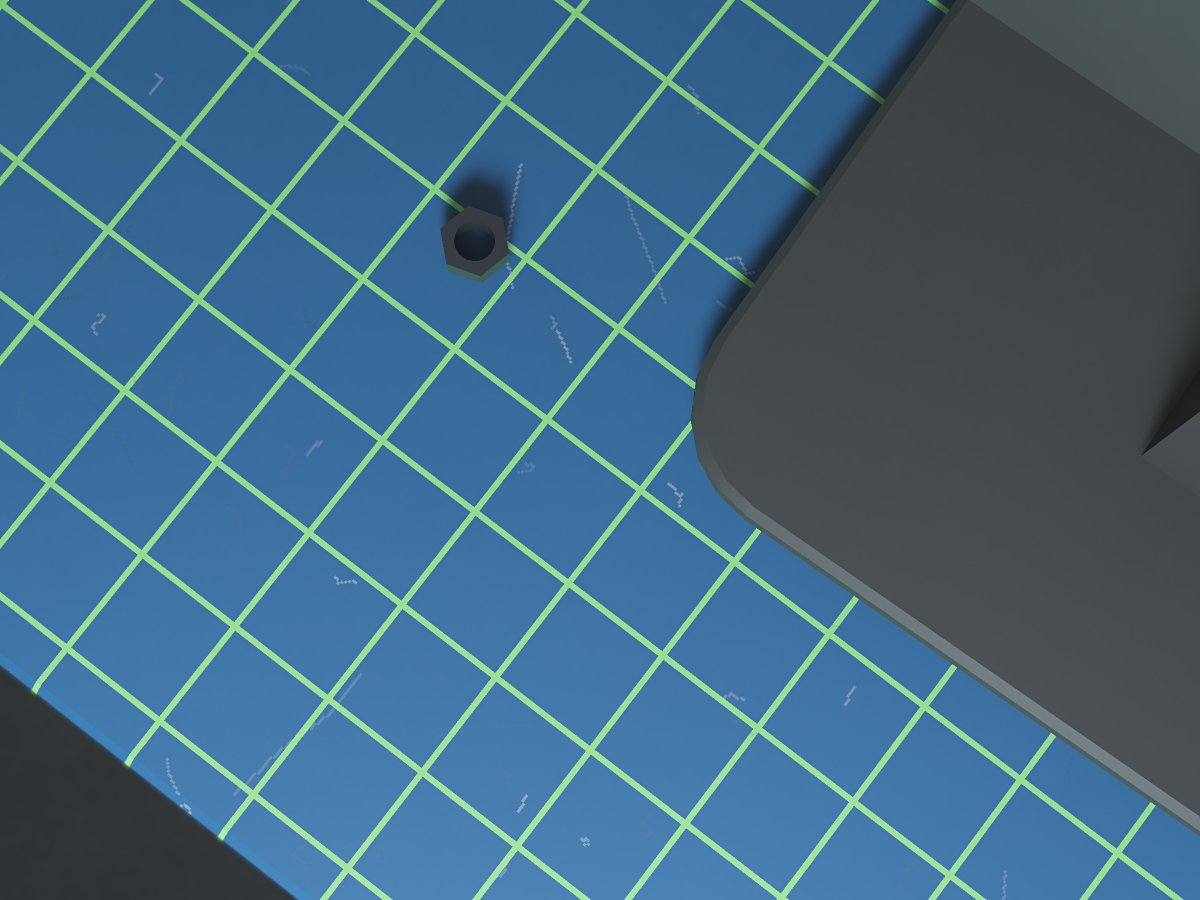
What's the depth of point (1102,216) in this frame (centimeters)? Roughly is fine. Around 55 centimetres
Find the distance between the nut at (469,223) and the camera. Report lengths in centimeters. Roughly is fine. Around 56 centimetres
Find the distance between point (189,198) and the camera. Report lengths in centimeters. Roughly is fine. Around 56 centimetres
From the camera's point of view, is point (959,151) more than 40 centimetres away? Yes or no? Yes
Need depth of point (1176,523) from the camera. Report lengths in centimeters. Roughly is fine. Around 54 centimetres
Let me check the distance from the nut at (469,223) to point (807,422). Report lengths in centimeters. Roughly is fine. Around 8 centimetres
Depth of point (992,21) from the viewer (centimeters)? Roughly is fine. Around 56 centimetres
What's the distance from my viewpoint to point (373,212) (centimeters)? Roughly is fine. Around 56 centimetres
